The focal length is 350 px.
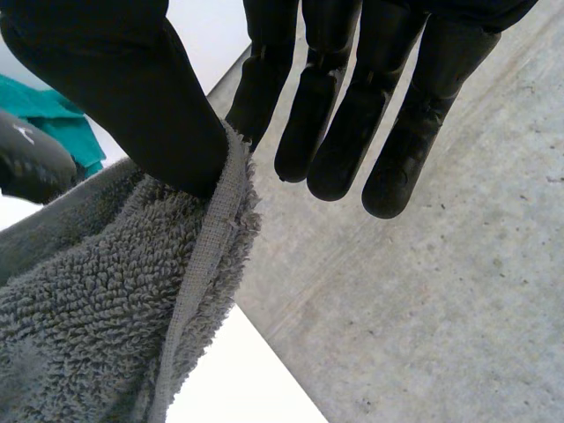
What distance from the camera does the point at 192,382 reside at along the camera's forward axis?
0.434 m

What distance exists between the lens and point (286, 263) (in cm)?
73.3

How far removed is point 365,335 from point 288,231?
0.257m

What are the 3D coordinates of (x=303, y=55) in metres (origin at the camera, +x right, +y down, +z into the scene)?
(0.061, -0.382, 0.861)

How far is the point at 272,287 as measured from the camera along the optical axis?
2.402 feet

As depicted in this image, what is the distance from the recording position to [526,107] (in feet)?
2.027

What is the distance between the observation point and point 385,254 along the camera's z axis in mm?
654

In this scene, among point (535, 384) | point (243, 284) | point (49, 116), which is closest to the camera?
point (535, 384)

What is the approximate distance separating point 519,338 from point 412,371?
172mm

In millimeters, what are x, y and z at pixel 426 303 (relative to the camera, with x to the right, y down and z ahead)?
(258, 166, 603)

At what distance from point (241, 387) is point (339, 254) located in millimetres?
307

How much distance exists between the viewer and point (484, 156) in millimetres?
626

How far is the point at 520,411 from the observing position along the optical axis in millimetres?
514

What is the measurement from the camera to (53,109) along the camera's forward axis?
642mm

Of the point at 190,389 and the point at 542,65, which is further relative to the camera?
the point at 542,65

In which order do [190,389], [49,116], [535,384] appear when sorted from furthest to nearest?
[49,116]
[535,384]
[190,389]

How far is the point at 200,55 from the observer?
0.873m

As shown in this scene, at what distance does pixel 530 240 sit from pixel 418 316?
22.2 centimetres

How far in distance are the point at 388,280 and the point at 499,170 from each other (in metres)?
0.277

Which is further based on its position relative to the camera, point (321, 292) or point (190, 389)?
point (321, 292)

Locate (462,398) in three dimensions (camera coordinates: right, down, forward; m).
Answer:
(0.291, 0.302, 0.546)

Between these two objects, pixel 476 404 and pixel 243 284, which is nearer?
pixel 476 404

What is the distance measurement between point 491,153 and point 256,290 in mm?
527
